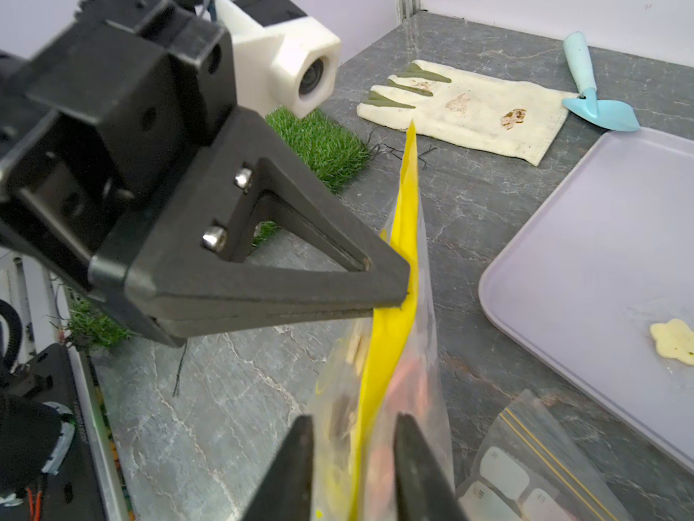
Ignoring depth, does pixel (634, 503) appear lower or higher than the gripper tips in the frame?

Pixel (634, 503) is lower in the frame.

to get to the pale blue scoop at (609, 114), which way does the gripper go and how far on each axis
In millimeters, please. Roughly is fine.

From the current fingertip position, the pale blue scoop at (609, 114) is reached by moving 287 millimeters to the right, 34 millimeters up and 343 millimeters forward.

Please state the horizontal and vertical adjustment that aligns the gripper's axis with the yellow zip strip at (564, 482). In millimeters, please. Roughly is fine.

Aligning the claw with the yellow zip strip at (564, 482) in the end effector's frame takes 135 millimeters to the right and 137 millimeters down.

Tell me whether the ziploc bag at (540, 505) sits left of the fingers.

no

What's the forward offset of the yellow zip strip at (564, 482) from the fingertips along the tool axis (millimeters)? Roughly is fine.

The axial distance from the jaws to the yellow zip strip at (564, 482) is 70 millimeters.

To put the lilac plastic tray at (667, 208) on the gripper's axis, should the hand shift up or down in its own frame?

To aim directly at the lilac plastic tray at (667, 208), the end effector must shift, in its own frame, down.

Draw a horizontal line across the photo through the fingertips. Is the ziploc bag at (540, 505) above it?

No.

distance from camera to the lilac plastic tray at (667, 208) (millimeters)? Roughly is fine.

Along the camera's viewing axis, the lilac plastic tray at (667, 208) is 310 millimeters out.

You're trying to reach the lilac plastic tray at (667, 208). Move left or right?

The lilac plastic tray at (667, 208) lies to the gripper's right.

